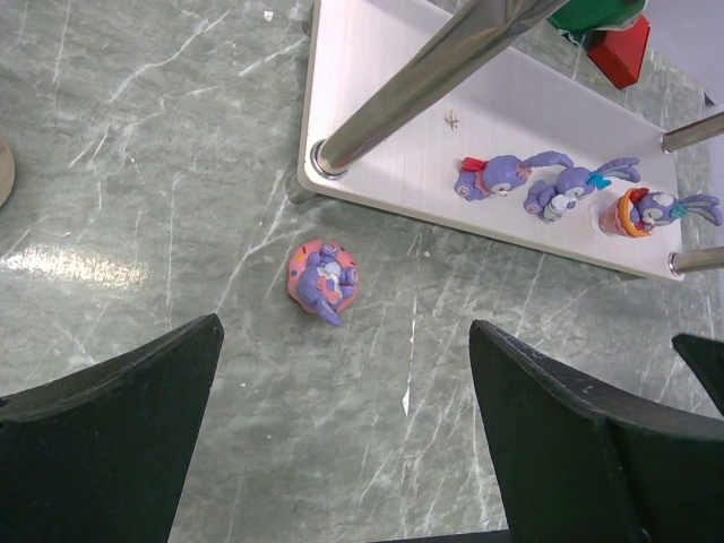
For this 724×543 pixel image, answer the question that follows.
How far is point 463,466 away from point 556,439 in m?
0.374

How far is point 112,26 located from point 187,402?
0.325 m

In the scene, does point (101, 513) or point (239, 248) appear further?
point (239, 248)

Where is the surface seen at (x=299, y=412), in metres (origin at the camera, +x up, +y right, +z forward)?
(-0.109, -0.048, 0.350)

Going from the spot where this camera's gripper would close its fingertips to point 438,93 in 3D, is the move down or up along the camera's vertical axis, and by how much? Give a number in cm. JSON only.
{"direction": "up", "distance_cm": 10.7}

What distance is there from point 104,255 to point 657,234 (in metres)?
0.573

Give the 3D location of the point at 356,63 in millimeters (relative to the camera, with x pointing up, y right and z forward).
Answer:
(164, -3, 344)

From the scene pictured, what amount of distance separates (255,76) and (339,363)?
253 mm

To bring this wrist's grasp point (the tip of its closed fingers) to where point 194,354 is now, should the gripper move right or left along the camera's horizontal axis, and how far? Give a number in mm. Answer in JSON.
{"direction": "left", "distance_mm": 42}

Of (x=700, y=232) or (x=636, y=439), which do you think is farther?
(x=700, y=232)

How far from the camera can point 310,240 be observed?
37.4 cm

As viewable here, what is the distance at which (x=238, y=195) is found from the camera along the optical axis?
351 mm

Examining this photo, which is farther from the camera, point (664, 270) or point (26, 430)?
point (664, 270)

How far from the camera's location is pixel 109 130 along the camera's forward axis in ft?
1.024

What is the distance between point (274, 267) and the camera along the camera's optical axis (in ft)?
1.171

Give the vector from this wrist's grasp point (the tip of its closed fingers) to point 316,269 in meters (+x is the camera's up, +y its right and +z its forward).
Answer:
(0.021, -0.027, 0.179)

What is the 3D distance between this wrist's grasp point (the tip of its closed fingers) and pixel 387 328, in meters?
0.254

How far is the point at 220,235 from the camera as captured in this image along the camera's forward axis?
33.9 cm

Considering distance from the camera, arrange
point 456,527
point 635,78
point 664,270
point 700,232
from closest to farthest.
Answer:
1. point 456,527
2. point 664,270
3. point 635,78
4. point 700,232

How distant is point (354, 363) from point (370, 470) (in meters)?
0.090

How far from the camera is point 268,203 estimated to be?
0.362 m

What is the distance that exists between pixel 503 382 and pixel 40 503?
0.097 meters

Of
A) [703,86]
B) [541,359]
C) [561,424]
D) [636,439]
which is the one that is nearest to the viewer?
[636,439]

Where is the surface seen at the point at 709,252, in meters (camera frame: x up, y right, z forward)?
(0.024, 0.395, 0.495)

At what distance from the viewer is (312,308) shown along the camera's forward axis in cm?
32.5

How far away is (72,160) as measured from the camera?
0.981 feet

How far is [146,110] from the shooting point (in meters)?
0.326
